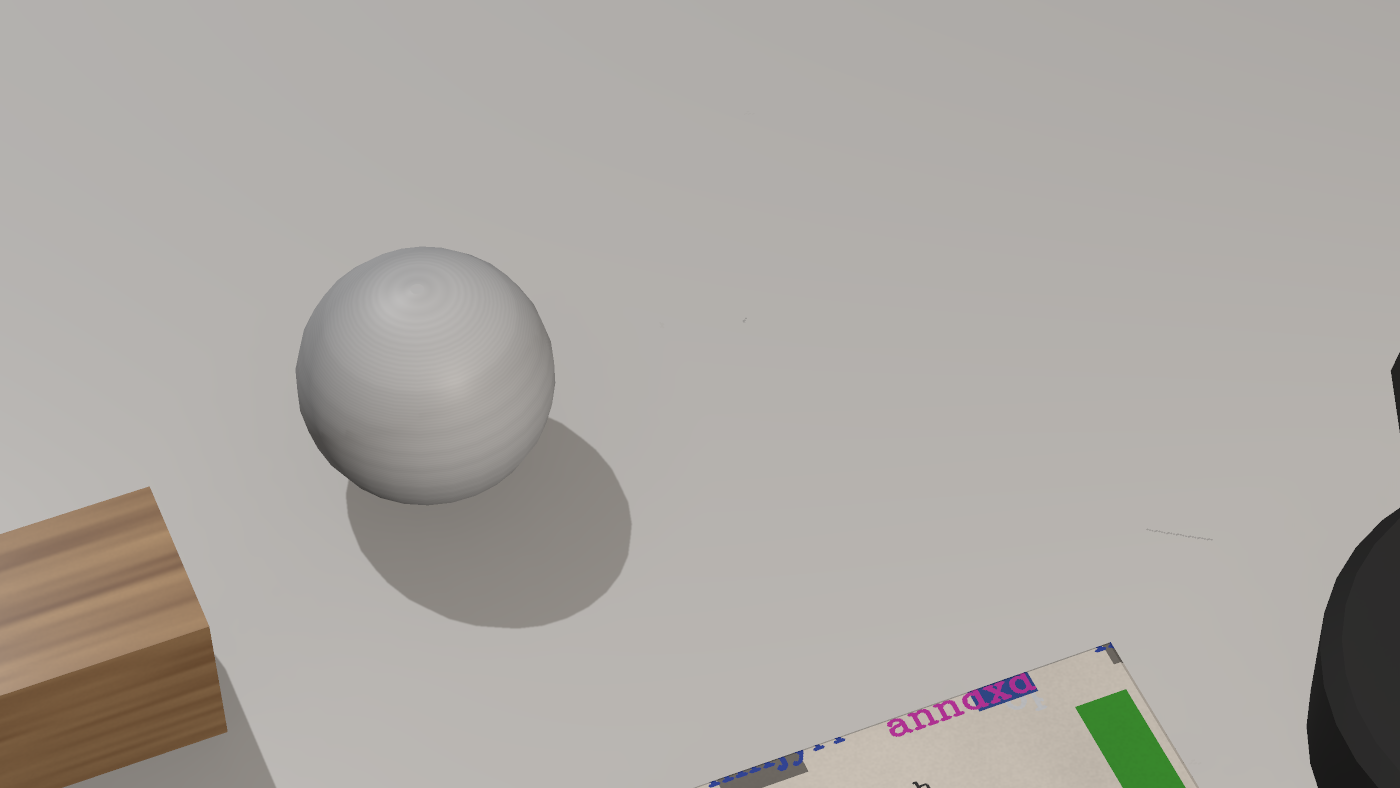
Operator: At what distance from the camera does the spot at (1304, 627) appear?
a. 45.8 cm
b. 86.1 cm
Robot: b.
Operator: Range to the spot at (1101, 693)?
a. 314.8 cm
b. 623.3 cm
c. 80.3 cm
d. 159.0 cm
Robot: c.
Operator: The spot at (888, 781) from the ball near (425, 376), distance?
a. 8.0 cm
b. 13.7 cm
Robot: b.
